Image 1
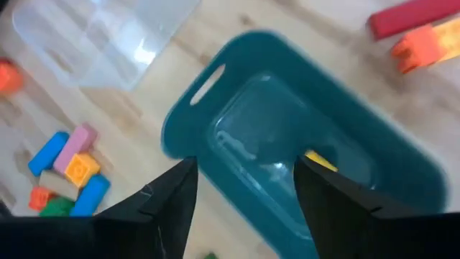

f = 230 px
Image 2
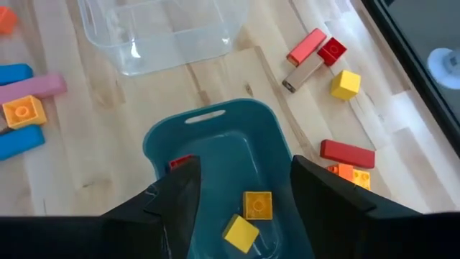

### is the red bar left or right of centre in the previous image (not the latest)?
right

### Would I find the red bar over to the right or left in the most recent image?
right

